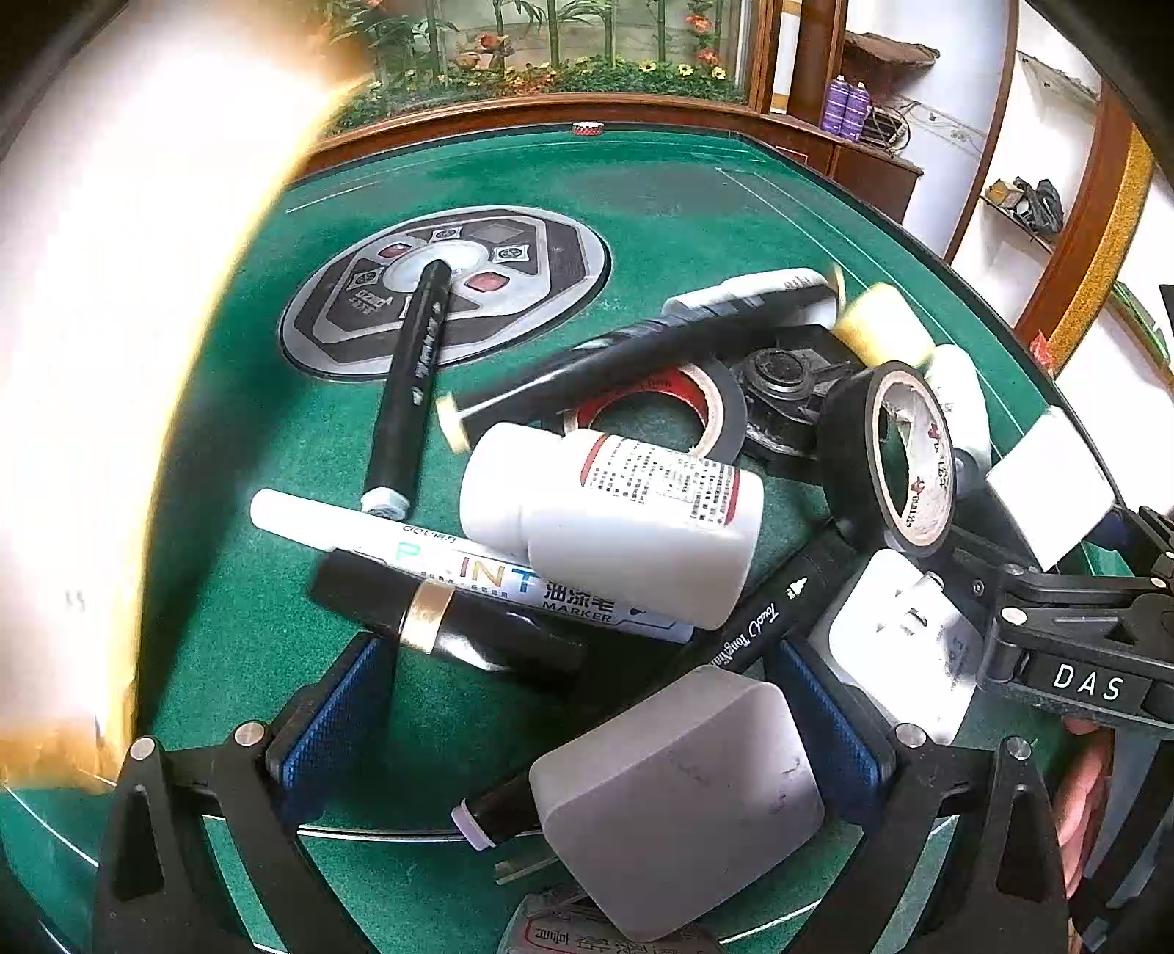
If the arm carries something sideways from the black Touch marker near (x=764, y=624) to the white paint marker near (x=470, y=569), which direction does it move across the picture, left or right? Left
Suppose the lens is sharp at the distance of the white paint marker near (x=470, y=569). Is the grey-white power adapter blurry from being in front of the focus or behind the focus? In front of the focus
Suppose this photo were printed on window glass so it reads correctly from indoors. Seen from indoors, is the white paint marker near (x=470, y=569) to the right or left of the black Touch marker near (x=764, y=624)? Left
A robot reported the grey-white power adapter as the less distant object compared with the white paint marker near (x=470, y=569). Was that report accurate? Yes
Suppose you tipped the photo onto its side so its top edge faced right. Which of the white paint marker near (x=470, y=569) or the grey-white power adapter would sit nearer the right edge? The white paint marker
